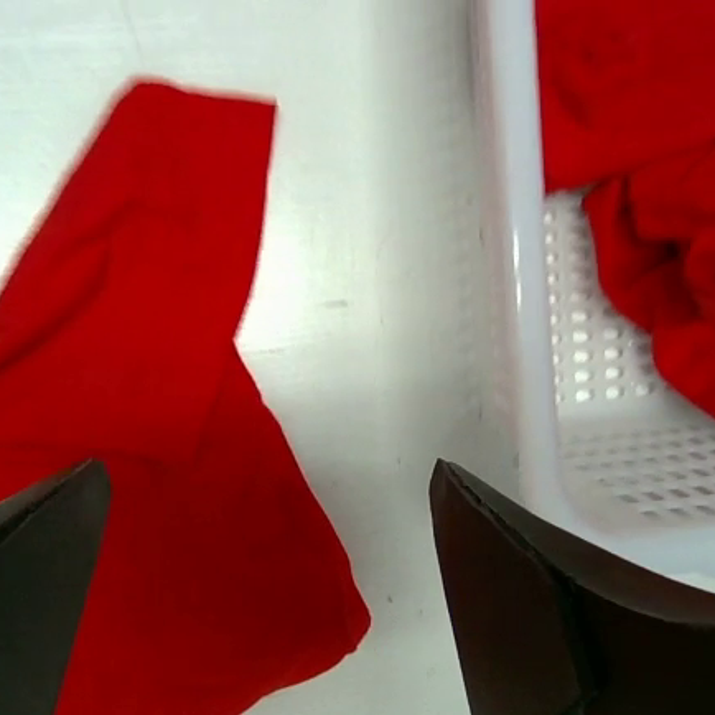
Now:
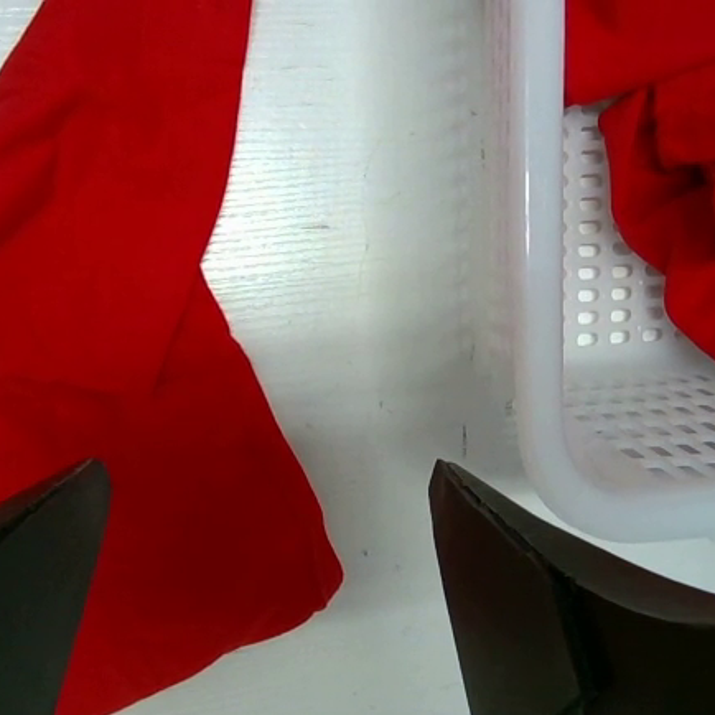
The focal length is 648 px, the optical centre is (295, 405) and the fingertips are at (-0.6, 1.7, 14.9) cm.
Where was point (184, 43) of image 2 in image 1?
[217, 153]
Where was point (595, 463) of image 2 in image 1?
[594, 508]
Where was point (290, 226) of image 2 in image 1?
[313, 304]
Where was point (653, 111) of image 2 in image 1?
[628, 195]
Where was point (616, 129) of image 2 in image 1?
[598, 210]
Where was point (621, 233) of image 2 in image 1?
[609, 298]
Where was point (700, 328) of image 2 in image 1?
[687, 381]
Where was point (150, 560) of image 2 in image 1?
[194, 608]
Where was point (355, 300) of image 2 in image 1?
[371, 367]
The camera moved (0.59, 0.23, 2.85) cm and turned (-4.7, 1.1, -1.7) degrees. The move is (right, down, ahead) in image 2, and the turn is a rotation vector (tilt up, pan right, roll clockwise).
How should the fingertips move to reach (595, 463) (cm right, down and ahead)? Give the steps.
Same point in image 1: (594, 508)
Lens distortion: small
Corrected for the turn = (594, 508) rotated by (4.7, -1.1, 1.7) degrees = (574, 462)
Parallax in x = 574 − 595 = -21 px
Pixels from centre = 574 − 295 = 279 px
Depth = (focal length × move right − pixels from centre × move ahead) / parallax = (648 × 0.59 − 279 × 2.85) / (-21) = (382.32 − 795.15) / (-21) = -412.83 / (-21) = 19.7 cm
Right of the camera = (x − centre x) × depth / focal length = (595 − 295) × 19.7 / 648 = 9.1 cm
Down from the camera = (y − centre y) × depth / focal length = (463 − 405) × 19.7 / 648 = 1.8 cm
From the fingertips = (right, down, depth) − fingertips = (9.1, 1.8, 19.7) − (-0.6, 1.7, 14.9) = (9.7, 0.1, 4.8) cm
Is that point where the fingertips would close? no
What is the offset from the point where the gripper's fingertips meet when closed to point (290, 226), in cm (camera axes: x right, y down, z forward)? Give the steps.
Same point in image 1: (313, 304)
Lens distortion: small
Corrected for the turn = (313, 304) rotated by (4.7, -1.1, 1.7) degrees = (305, 249)
Parallax in y = 249 − 226 = 23 px
Pixels from centre = 249 − 405 = -156 px
Depth = (focal length × move down − pixels from centre × move ahead) / parallax = (648 × 0.23 − (-156) × 2.85) / 23 = (149.04 − (-444.6)) / 23 = 593.64 / 23 = 25.8 cm
Right of the camera = (x − centre x) × depth / focal length = (290 − 295) × 25.8 / 648 = -0.2 cm
Down from the camera = (y − centre y) × depth / focal length = (226 − 405) × 25.8 / 648 = -7.1 cm
From the fingertips = (right, down, depth) − fingertips = (-0.2, -7.1, 25.8) − (-0.6, 1.7, 14.9) = (0.4, -8.8, 10.9) cm
Is that point where the fingertips would close? no
